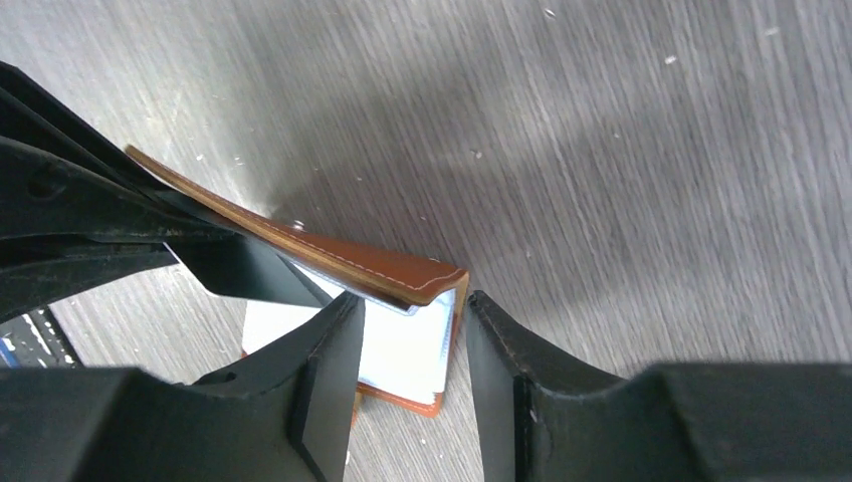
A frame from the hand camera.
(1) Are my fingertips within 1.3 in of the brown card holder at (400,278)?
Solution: Yes.
